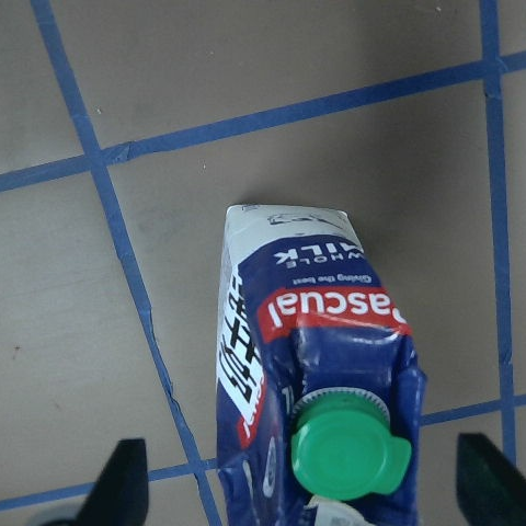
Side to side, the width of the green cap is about 34 millimeters.
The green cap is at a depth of 147 millimeters.
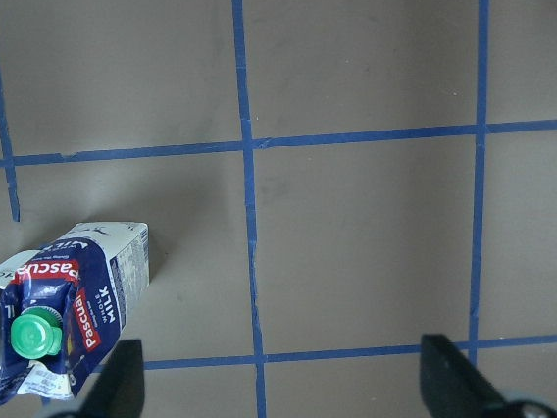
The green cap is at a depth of 291 millimeters.
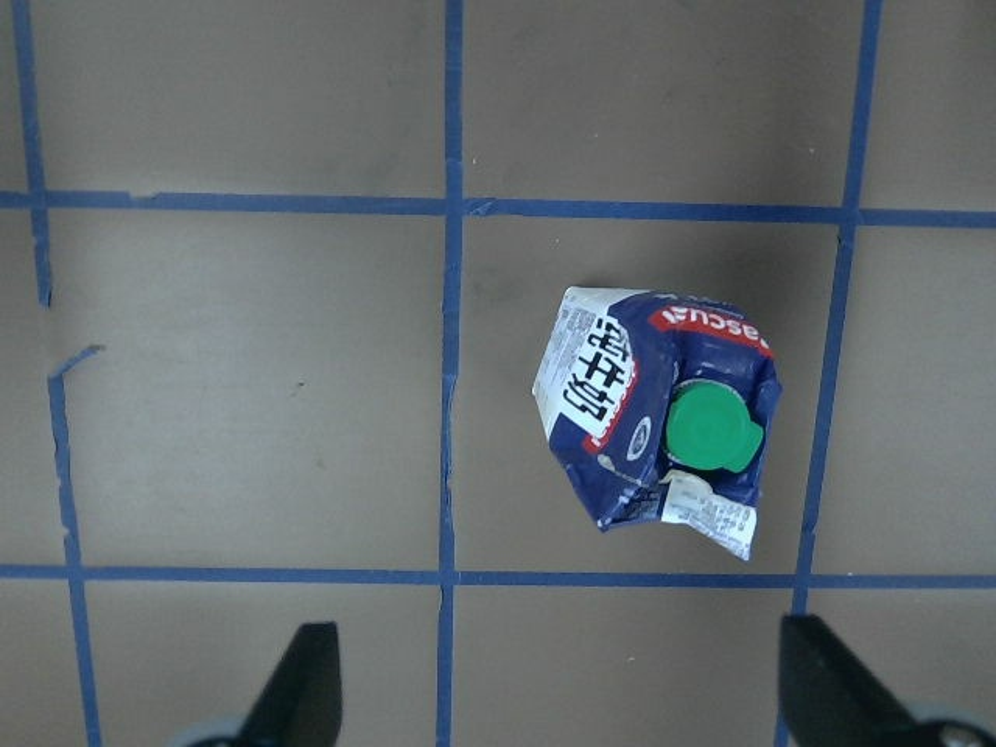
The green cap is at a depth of 260 millimeters.
